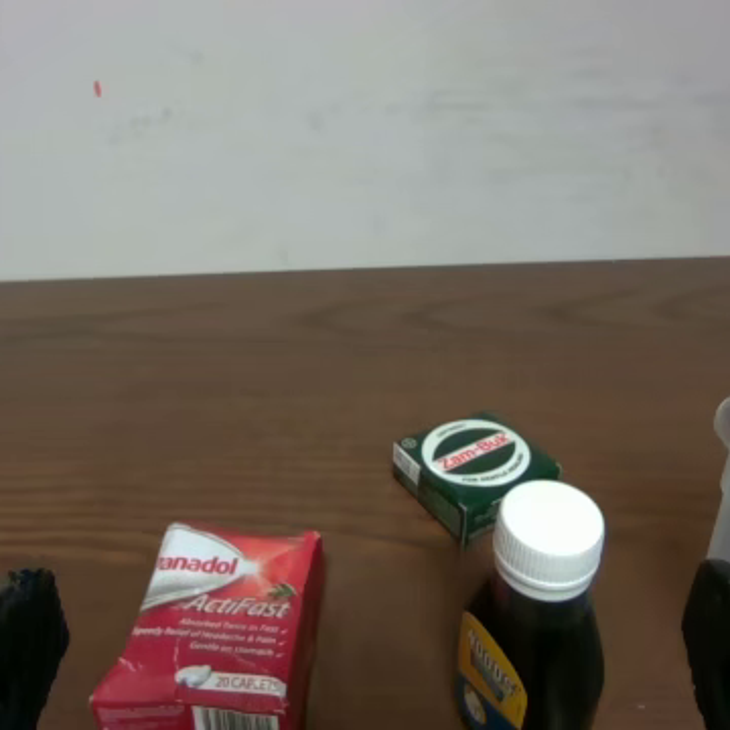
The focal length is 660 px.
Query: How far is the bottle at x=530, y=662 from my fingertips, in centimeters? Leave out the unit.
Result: 12.8
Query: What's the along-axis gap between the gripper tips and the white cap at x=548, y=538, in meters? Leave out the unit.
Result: 0.071
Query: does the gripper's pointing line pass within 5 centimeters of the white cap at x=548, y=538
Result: No.
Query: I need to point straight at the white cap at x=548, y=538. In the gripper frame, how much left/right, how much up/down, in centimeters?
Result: right: 5.3 / down: 5.0
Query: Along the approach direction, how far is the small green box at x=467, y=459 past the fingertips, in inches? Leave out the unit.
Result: 8.5
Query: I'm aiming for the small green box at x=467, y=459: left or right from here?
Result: right
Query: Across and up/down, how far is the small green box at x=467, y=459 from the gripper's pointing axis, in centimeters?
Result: right: 5.7 / down: 12.2
